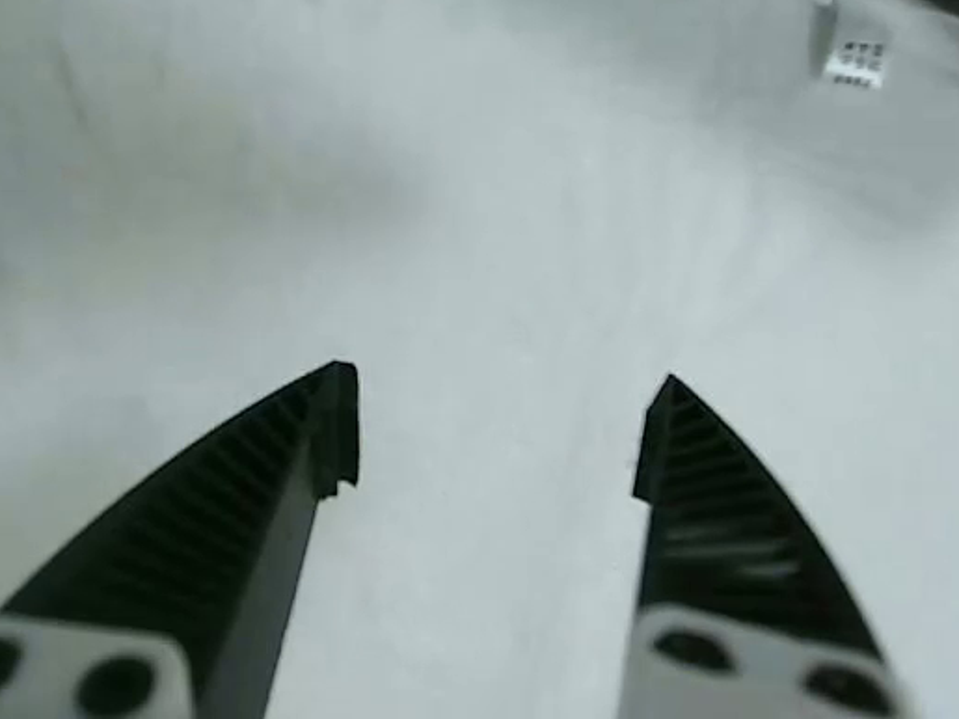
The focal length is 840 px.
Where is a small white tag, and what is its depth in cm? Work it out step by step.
Location: (859, 49)
Edges: (852, 87), (864, 13)
Span in pixels = √((864 - 852)² + (87 - 13)²) = 75 px
Physical span ≈ 1.5 cm
Depth = focal length × physical span / span in pixels = 840 × 1.5 / 75 = 16.8 cm
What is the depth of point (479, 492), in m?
0.185
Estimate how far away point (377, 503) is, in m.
0.183
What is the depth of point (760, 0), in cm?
18.2
